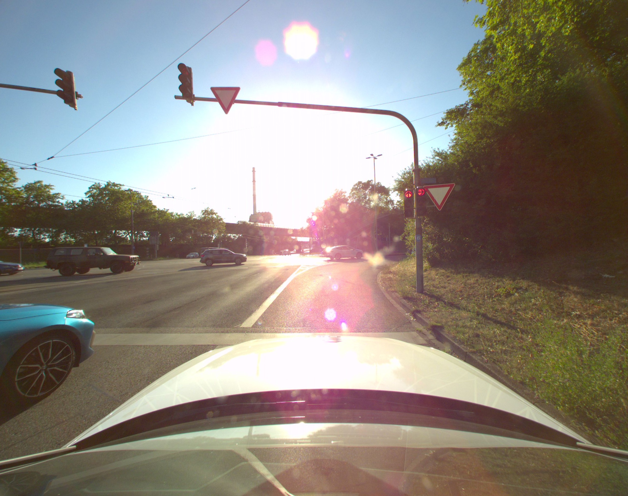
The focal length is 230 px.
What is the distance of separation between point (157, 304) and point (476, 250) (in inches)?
418

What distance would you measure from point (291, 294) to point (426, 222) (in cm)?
702

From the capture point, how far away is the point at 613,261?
464 cm

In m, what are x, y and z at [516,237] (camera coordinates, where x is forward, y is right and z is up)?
(6.95, 5.85, 0.25)

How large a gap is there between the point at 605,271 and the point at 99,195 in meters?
77.7

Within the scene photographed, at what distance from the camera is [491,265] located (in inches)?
292

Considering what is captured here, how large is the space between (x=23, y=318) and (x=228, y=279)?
970 centimetres

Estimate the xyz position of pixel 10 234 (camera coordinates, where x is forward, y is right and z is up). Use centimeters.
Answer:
(5106, -6700, 254)

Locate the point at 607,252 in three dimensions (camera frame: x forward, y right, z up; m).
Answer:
(5.07, 6.25, -0.13)

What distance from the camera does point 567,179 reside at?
651cm

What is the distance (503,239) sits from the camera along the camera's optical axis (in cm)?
669

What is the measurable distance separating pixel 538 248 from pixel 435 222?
4.02m

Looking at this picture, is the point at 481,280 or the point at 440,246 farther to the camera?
the point at 440,246

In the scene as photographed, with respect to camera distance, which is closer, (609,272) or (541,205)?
(609,272)

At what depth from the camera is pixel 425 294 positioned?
6.57 metres

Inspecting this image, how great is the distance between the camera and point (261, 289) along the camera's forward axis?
8.75 m

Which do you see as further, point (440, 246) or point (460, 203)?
point (440, 246)

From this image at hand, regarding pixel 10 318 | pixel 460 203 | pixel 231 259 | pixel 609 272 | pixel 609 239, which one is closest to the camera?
pixel 10 318

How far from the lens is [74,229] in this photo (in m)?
52.1

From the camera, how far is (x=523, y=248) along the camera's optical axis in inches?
260

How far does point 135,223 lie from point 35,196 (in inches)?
693

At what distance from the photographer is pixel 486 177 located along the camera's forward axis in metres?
7.06

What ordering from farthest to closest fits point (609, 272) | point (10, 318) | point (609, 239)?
point (609, 239), point (609, 272), point (10, 318)
